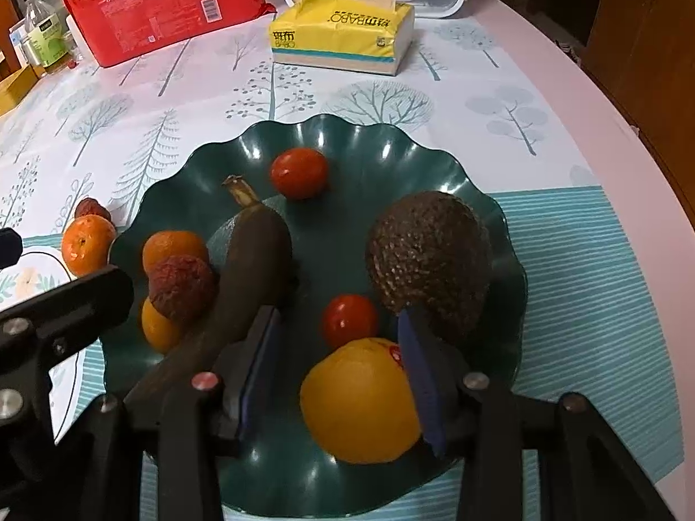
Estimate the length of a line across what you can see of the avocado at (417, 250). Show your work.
True size: about 5.9 cm
Endpoints: (372, 226), (487, 288)
Apparent size = sqrt((487 - 372)^2 + (288 - 226)^2) = 131 px
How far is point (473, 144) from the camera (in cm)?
25.3
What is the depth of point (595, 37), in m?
1.337
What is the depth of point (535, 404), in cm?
6.9
